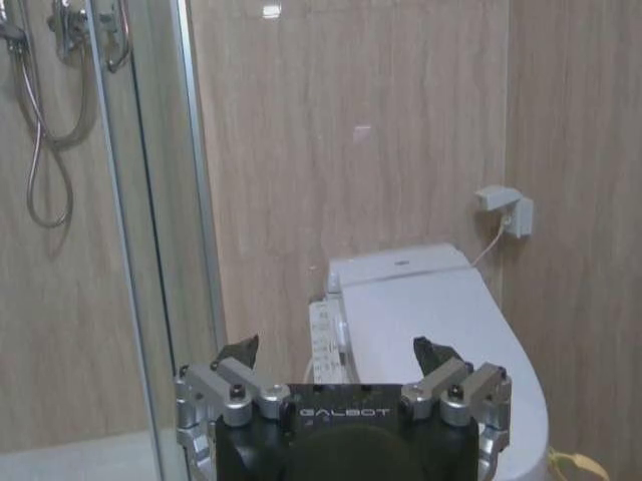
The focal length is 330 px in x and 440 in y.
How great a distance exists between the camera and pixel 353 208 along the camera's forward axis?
1.186 meters

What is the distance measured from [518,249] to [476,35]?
0.589 metres

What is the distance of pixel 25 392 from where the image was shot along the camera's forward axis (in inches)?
44.74

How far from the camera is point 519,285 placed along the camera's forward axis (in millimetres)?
1194

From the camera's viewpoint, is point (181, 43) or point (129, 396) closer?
point (181, 43)

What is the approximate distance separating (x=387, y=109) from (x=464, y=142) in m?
0.304

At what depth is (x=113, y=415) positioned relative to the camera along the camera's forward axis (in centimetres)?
118.0

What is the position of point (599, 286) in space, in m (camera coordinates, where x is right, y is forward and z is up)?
(0.742, 0.860, -0.091)

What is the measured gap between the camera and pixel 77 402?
1160mm

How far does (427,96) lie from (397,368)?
2.510 ft

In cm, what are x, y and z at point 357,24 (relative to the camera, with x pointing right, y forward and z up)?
(11.6, 108.2, 54.3)

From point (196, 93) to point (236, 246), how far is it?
401 mm

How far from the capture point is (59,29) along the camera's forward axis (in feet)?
3.256

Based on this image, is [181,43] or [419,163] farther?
[419,163]

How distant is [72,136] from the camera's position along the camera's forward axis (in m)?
1.067

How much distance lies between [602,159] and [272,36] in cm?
97.9

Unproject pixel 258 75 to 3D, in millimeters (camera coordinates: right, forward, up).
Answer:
(-215, 1088, 416)

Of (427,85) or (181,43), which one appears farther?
(427,85)

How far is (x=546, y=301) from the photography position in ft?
3.499

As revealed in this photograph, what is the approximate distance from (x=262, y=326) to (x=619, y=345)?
1049 millimetres

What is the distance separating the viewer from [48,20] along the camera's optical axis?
100.8 cm
